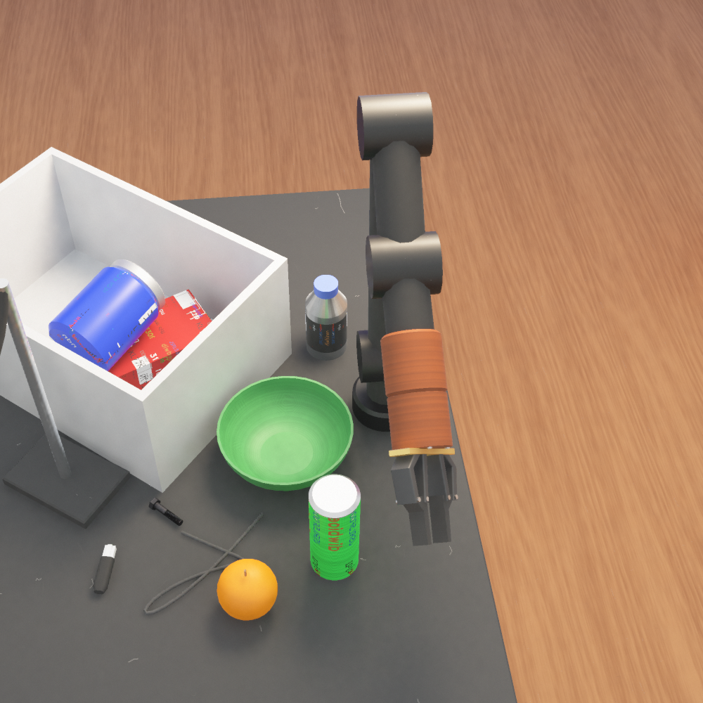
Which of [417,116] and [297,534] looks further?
[297,534]

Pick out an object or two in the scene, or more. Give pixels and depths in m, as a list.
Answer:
- plug (105, 569): 1.127 m
- bowl (285, 432): 1.263 m

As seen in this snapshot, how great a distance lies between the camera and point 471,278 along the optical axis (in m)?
2.43

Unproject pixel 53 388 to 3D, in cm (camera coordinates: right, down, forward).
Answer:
(-34.3, 4.2, 119.2)

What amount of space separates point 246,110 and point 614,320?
1.18m

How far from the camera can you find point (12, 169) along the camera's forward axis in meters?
2.67

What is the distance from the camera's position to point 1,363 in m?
1.23

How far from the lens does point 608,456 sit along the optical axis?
2094 mm

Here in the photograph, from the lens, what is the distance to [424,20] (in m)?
3.17

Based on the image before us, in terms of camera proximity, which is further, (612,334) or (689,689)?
(612,334)

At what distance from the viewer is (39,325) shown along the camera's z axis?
4.516ft

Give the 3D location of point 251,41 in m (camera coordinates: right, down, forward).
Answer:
(-0.297, -0.919, 3.080)

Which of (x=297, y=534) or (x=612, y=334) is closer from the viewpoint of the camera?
(x=297, y=534)

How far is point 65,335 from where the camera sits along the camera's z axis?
1185mm

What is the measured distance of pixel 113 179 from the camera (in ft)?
4.33

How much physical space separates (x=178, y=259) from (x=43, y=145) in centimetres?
157.4

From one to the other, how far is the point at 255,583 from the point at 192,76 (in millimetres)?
2175

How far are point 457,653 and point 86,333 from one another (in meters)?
0.54
